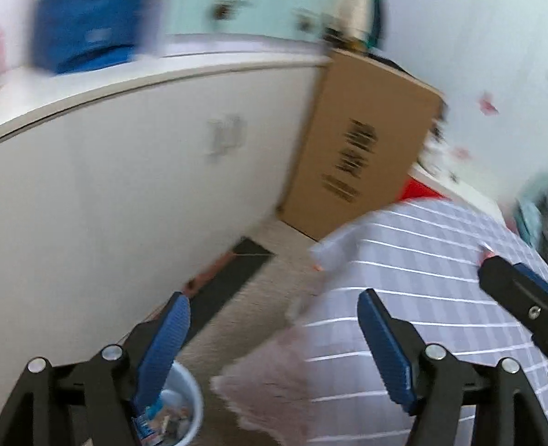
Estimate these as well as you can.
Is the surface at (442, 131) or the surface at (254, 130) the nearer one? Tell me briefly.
The surface at (254, 130) is in front.
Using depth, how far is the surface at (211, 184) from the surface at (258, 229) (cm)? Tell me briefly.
58 cm
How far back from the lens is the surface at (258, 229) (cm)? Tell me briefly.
I'd estimate 133 cm.
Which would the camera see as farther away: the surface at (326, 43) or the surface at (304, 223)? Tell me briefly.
It's the surface at (304, 223).
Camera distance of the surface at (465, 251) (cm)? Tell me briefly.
The surface at (465, 251) sits about 34 cm away.
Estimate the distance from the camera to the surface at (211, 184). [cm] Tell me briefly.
Approximately 77 cm.
